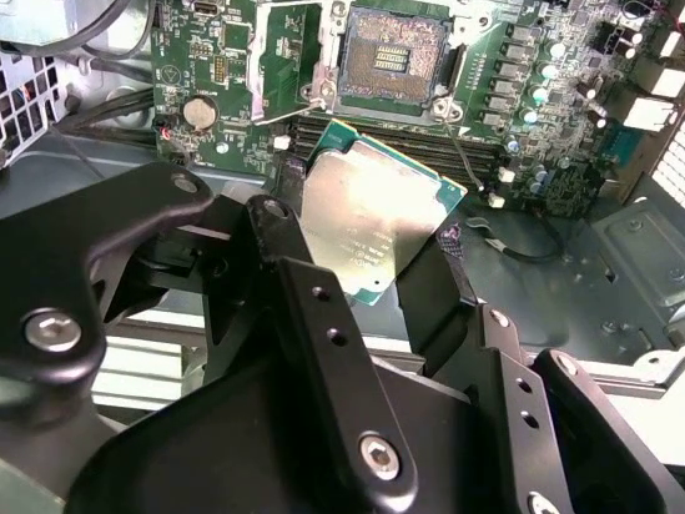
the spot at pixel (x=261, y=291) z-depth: 3.7 inches
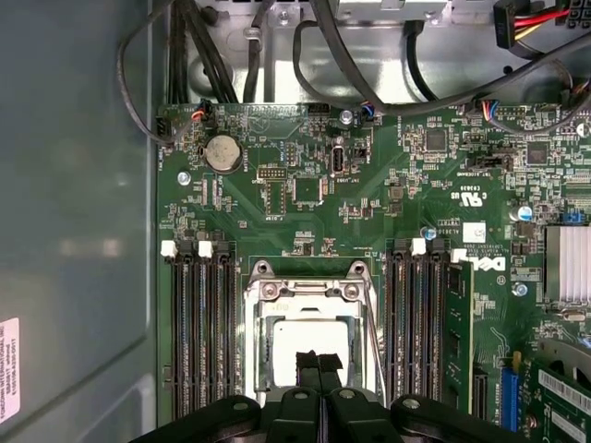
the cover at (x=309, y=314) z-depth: 8.1 inches
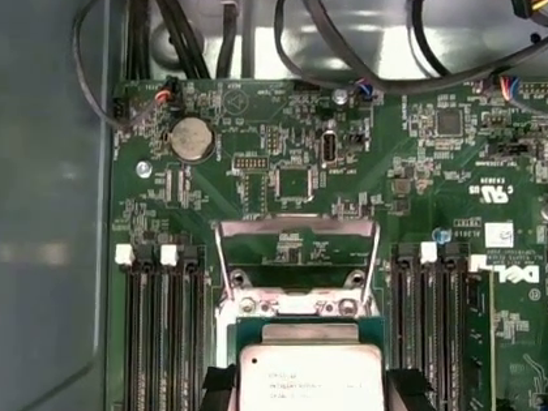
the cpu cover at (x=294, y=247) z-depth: 9.6 inches
